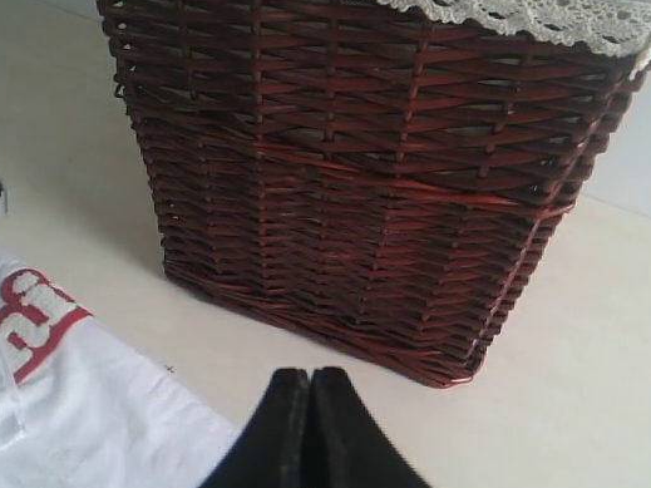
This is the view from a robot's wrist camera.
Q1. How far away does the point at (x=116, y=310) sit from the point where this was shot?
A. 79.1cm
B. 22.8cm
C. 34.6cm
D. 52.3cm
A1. D.

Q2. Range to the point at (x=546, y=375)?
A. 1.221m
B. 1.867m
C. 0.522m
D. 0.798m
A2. C.

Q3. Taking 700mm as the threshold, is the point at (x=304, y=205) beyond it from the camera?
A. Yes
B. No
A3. B.

